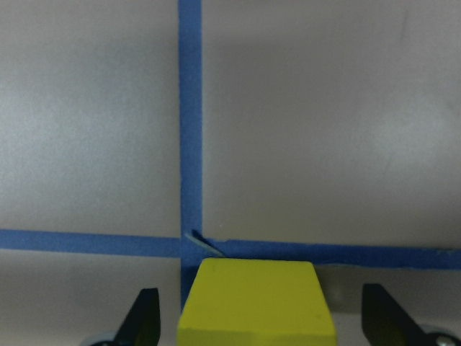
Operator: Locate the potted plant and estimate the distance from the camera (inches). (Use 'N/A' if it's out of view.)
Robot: N/A
Operator: From this vantage point, how far off is the yellow block at (257,301)? [inches] Roughly is fine. (Use 'N/A' if it's out of view.)
Robot: I'd estimate 5 in.
